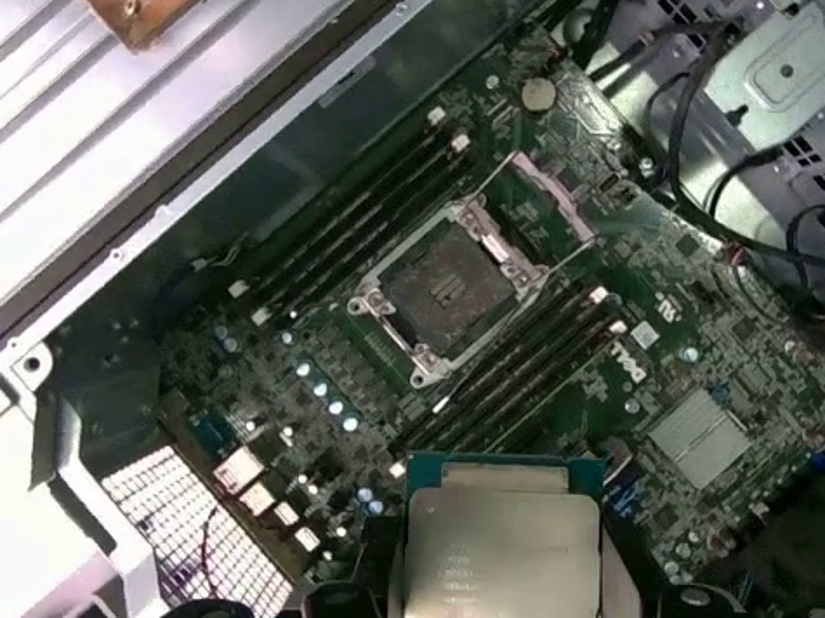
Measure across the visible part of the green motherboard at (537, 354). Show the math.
Physical size ≈ 27.8 cm
Opposite edges: (320, 541), (688, 226)
Size in pixels = √((688 − 320)² + (541 − 226)²) = 484 px
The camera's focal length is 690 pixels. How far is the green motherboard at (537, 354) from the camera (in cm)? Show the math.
Depth = focal length × physical size ÷ size in pixels = 690 × 27.8 ÷ 484 = 39.6 cm
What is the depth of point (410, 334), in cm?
39.6
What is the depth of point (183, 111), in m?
0.423
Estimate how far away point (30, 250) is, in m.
0.420
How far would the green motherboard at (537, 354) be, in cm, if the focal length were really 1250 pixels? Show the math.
Depth = focal length × physical size ÷ size in pixels = 1250 × 27.8 ÷ 484 = 71.8 cm
